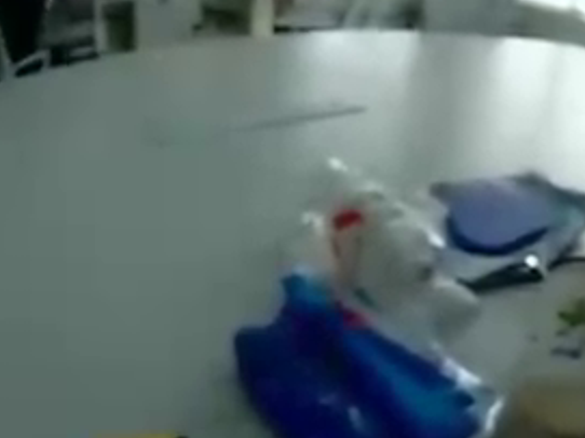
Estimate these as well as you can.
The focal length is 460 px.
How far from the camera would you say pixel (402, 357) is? 24.1 cm
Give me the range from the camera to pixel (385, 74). 82.8 cm
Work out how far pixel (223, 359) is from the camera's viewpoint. 25.9 cm
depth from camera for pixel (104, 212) 39.9 cm
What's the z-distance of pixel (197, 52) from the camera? 96.3 cm
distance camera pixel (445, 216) 37.6 cm
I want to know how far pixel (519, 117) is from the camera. 66.3 cm
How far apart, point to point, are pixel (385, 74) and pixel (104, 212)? 60.9 cm
